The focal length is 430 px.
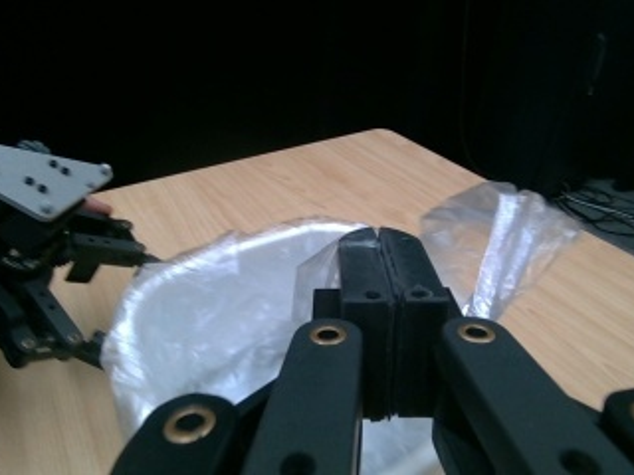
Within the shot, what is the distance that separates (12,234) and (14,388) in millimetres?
141

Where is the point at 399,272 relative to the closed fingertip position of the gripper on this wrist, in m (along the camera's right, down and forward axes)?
(0.002, 0.001, -0.021)

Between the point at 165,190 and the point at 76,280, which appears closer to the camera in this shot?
the point at 76,280

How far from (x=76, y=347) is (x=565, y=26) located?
1598 millimetres

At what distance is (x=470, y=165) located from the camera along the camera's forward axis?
1.706 meters

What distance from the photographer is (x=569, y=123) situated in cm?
152.3

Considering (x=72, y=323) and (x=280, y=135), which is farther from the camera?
(x=280, y=135)

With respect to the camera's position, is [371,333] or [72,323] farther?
[72,323]

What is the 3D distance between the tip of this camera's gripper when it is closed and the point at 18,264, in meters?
0.242

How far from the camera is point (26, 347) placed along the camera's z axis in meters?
0.247

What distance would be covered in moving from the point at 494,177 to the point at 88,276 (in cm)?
165.6

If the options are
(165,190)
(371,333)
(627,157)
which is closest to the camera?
(371,333)

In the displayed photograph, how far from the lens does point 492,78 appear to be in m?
1.504

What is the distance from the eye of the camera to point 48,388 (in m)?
0.324

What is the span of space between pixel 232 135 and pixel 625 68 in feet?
4.856

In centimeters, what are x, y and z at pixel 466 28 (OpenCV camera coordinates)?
(51.4, -71.7, 144.1)

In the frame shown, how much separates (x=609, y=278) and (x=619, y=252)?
0.194 feet

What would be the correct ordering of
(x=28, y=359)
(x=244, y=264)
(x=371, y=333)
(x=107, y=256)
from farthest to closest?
(x=107, y=256)
(x=28, y=359)
(x=244, y=264)
(x=371, y=333)

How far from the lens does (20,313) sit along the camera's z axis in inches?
10.01

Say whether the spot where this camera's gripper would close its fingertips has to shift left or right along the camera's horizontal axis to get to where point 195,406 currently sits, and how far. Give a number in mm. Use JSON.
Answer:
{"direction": "left", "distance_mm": 32}

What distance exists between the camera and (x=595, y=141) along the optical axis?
177.7cm

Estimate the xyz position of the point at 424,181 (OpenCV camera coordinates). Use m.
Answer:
(0.153, -0.080, 0.602)

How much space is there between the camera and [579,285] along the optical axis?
427mm

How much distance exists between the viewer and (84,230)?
1.002 feet

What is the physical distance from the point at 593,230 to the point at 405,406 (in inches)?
77.71

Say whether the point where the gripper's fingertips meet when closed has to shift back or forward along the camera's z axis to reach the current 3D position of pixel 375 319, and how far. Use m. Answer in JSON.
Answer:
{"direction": "back", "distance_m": 0.031}

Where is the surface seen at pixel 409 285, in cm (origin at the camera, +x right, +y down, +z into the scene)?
(1.8, 1.0, 8.4)
